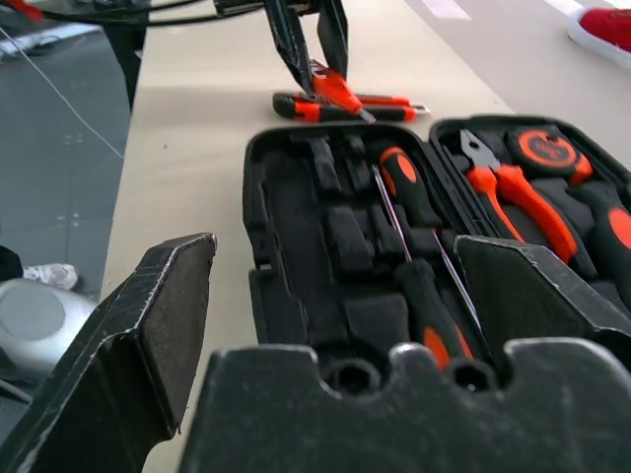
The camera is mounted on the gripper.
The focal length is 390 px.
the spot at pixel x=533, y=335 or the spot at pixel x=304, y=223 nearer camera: spot at pixel x=533, y=335
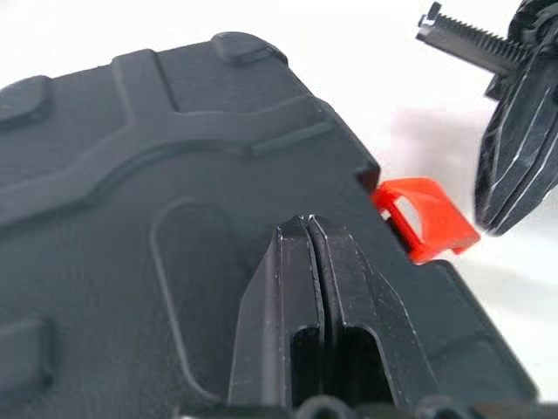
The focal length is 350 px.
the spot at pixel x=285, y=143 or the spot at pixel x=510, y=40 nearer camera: spot at pixel x=285, y=143
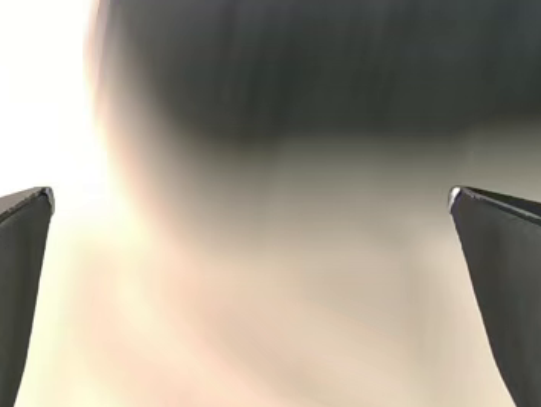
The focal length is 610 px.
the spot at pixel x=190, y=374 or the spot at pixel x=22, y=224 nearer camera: spot at pixel x=22, y=224
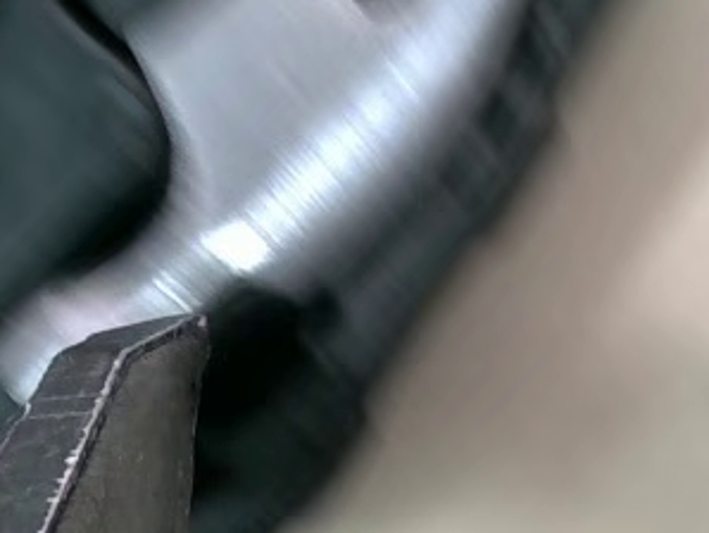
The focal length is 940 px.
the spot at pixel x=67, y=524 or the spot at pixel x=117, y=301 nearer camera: spot at pixel x=67, y=524
